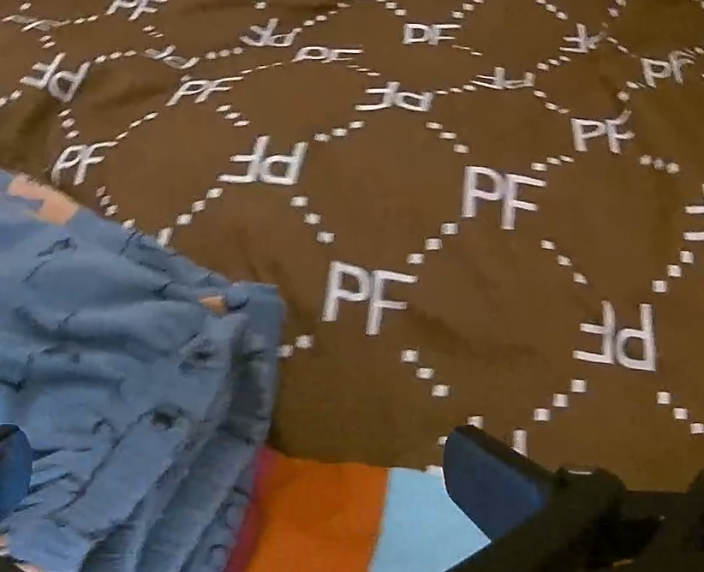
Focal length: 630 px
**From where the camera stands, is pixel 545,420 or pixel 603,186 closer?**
pixel 545,420

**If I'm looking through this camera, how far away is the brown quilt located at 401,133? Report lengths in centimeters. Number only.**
27.8

